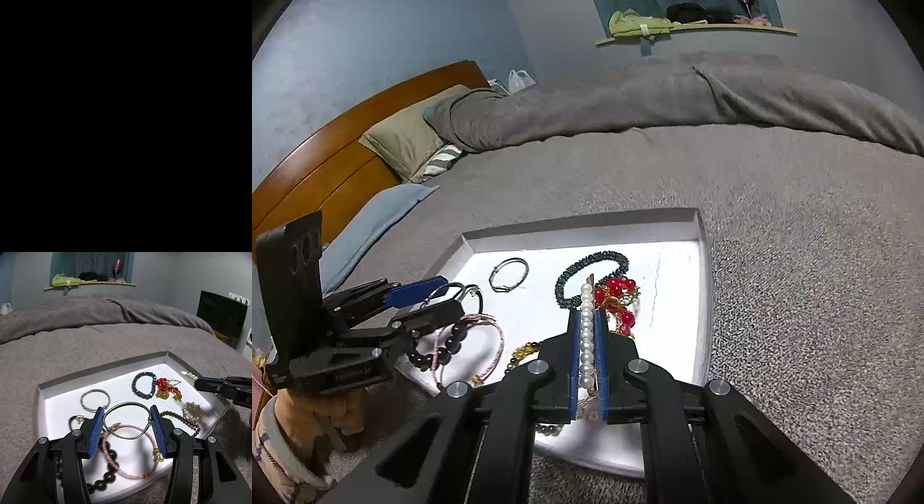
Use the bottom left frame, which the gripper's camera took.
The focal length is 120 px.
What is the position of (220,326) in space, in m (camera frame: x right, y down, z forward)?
(1.164, -0.648, 1.044)

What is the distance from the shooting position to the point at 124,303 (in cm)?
55.0

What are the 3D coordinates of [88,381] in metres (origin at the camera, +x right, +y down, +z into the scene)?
(-0.068, 0.006, 0.212)

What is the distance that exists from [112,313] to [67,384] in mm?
472

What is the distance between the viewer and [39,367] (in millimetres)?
252

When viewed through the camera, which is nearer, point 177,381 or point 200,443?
point 200,443

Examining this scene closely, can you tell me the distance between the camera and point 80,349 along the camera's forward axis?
0.331 meters

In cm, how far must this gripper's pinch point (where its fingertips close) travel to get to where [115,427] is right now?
4.5

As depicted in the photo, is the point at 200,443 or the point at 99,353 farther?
the point at 99,353

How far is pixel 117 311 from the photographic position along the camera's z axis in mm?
536

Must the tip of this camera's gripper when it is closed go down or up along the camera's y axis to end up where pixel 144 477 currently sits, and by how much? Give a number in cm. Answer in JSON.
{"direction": "down", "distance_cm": 8.1}

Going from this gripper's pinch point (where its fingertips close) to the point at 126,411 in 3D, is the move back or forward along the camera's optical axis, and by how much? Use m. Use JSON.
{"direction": "forward", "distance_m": 0.052}

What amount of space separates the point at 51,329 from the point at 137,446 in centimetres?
58.7

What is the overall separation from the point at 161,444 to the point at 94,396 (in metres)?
0.151

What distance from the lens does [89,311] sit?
0.501 metres

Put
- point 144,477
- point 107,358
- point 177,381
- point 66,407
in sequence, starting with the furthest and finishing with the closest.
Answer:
point 107,358 > point 177,381 > point 66,407 > point 144,477

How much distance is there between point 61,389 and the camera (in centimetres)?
19.0

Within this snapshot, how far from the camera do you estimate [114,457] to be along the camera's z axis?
4.69 inches

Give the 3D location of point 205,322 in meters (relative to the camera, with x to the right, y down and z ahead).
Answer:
(0.628, -0.443, 0.719)

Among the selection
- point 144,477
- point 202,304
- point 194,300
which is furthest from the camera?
point 194,300

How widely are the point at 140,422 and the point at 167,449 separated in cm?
10.6

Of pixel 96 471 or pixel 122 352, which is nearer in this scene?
pixel 96 471

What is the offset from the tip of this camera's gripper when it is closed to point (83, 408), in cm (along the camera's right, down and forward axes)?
(-7.1, 1.1, 5.0)

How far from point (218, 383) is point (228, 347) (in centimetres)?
66.2

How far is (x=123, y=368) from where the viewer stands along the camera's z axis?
23.8 cm

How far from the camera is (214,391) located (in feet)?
0.437

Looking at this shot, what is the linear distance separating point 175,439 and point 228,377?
175 millimetres
